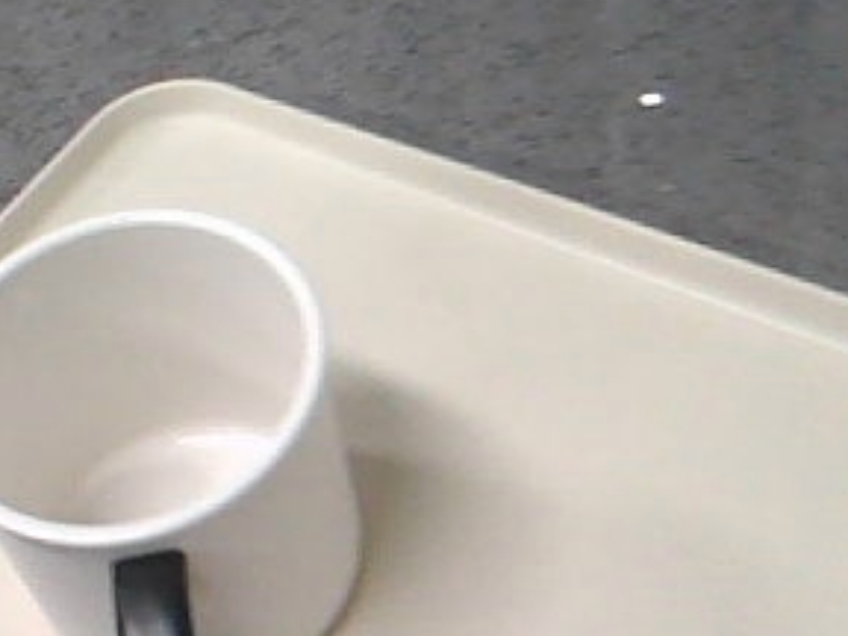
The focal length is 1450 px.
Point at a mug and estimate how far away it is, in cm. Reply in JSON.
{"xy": [128, 410], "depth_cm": 40.4}
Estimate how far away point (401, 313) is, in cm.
42.8
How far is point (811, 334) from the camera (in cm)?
39.3
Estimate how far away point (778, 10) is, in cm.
47.8
